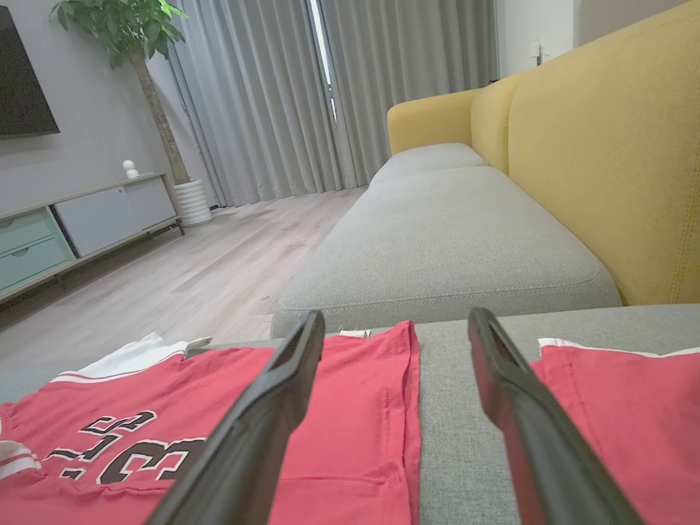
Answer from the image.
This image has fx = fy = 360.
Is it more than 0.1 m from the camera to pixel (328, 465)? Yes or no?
Yes.
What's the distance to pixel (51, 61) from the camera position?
I'd say 2.55 m.
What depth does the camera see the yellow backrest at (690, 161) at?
Maybe 0.37 m.
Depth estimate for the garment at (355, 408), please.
The depth is 0.27 m.
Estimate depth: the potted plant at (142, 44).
It's about 2.99 m away.
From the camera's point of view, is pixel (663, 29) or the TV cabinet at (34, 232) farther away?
The TV cabinet at (34, 232) is farther.
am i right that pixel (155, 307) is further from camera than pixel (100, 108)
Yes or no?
No.
